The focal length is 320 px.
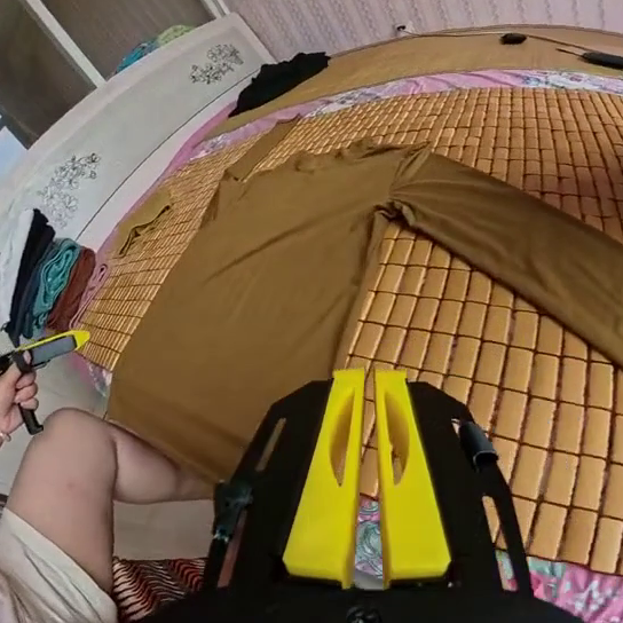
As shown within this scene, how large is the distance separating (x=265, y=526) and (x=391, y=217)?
1.265ft

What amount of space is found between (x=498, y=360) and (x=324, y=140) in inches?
23.78

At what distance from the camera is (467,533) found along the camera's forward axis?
0.05 m

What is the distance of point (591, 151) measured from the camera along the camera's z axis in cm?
31.1

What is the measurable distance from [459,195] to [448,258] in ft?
0.34

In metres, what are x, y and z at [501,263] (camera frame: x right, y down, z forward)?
(0.176, -0.051, 0.270)

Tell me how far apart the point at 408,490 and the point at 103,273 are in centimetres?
107.0

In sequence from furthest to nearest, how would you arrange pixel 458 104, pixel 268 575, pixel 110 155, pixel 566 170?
pixel 110 155 → pixel 458 104 → pixel 566 170 → pixel 268 575

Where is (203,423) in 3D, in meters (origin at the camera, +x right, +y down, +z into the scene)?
(-0.127, 0.122, 0.345)

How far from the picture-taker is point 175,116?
55.67 inches

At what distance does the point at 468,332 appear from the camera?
250mm

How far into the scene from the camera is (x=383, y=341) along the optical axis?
0.29 m

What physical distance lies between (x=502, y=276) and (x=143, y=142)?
1.62 metres

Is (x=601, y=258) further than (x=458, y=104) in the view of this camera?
No

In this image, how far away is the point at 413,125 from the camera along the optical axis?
1.742 ft

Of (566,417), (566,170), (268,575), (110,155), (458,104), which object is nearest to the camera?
(268,575)

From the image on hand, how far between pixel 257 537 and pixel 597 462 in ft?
0.73

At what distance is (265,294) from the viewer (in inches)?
16.29

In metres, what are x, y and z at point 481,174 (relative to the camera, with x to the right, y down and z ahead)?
(0.208, -0.184, 0.360)

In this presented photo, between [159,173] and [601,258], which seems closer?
[601,258]

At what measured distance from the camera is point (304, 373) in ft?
1.04

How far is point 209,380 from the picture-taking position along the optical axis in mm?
377

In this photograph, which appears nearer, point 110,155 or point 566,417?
point 566,417
